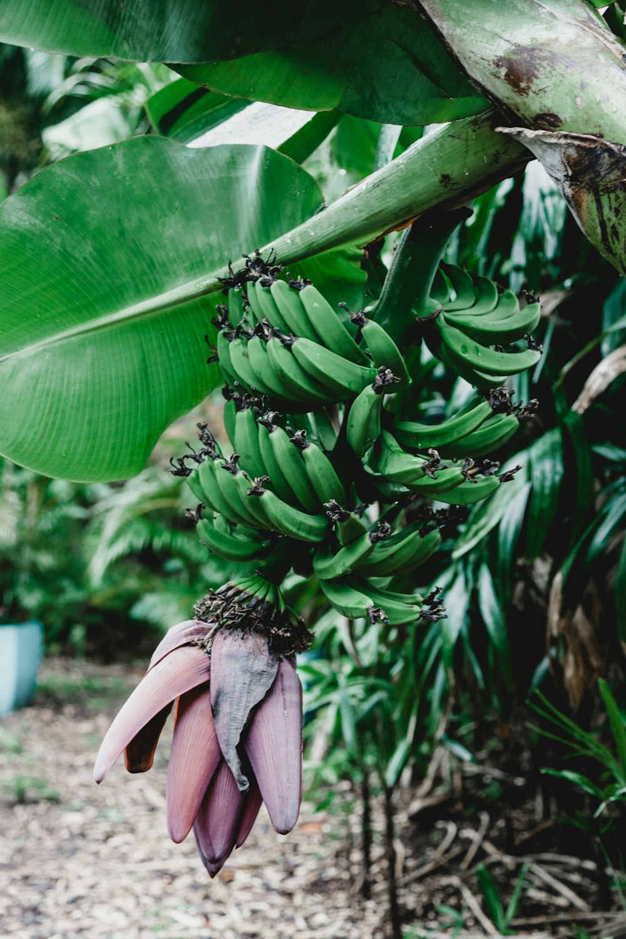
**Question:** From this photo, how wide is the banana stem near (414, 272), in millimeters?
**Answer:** 46 millimeters

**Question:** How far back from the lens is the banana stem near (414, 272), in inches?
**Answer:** 40.2 inches

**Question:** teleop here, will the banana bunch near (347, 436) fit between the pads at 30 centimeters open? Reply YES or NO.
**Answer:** NO

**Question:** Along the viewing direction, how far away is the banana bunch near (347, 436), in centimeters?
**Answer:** 99.0 centimeters

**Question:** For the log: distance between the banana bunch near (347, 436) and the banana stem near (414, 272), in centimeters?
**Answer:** 19.4 centimeters

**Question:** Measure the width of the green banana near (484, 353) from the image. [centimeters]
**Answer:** 2.6 centimeters

